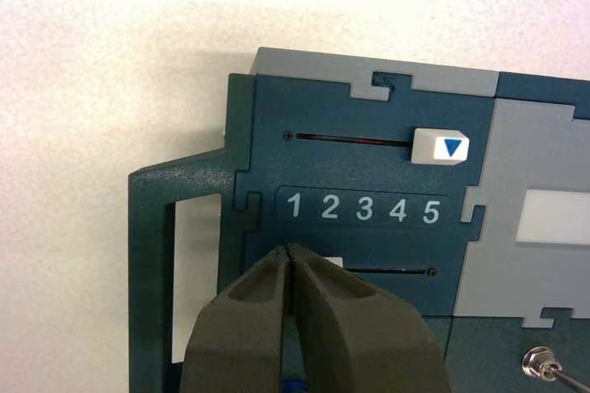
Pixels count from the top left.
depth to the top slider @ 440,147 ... 132 millimetres
